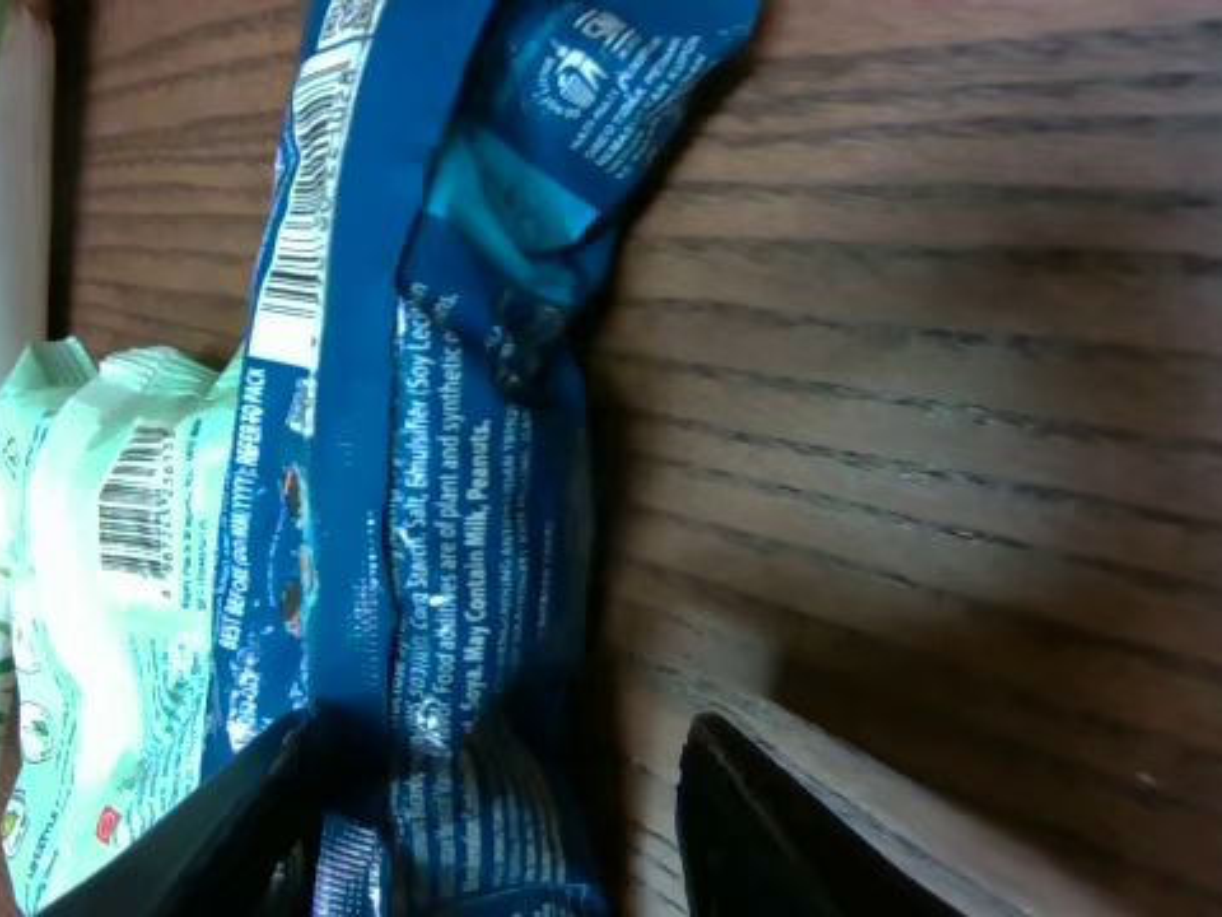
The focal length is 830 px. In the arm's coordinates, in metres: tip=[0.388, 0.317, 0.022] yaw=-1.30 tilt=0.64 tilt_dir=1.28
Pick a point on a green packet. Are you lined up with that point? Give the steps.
Green packet: pixel (115, 431)
Spot straight below the gripper: (494, 758)
Error right in the image ~ -0.074 m
Error up in the image ~ 0.034 m
Image right, in the arm's axes = (cos(yaw), sin(yaw)) = (cos(-1.30), sin(-1.30)) = (0.267, -0.964)
Image up, in the arm's axes = (-sin(yaw), cos(yaw)) = (0.964, 0.267)
Move = error right * image right + error up * image up = -0.074 * (0.267, -0.964) + 0.034 * (0.964, 0.267) = (0.013, 0.080) m
New position = tip + move = (0.388, 0.317) + (0.013, 0.080) = (0.401, 0.397) m
Length of the move = sqrt(0.013**2 + 0.080**2) = 0.081 m
Lined up (within 0.02 m)? 0.081 >= 0.02, so no
